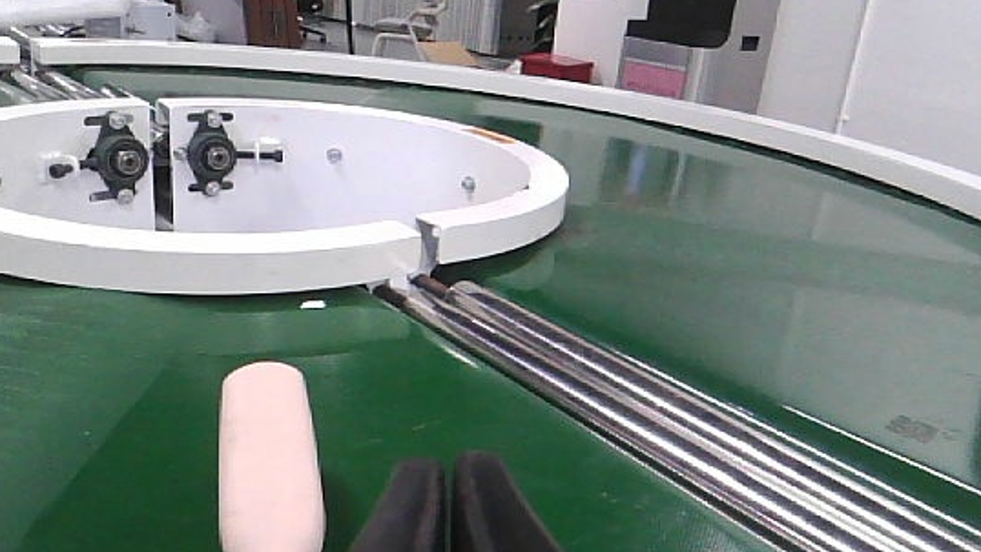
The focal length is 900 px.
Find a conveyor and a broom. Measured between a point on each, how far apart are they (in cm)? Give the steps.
Conveyor: at (351, 266), depth ≈ 66.7 cm
Broom: at (270, 480), depth ≈ 34.3 cm
Gap in the image plane ≈ 9.2 cm
Depth gap = 66.7 - 34.3 = 32.4 cm
Distance = sqrt(gap in the image plane^2 + depth gap^2) = sqrt(9.2^2 + 32.4^2) = 33.7 cm
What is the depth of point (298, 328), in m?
0.606
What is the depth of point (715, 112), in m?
1.456
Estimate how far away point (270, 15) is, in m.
2.036
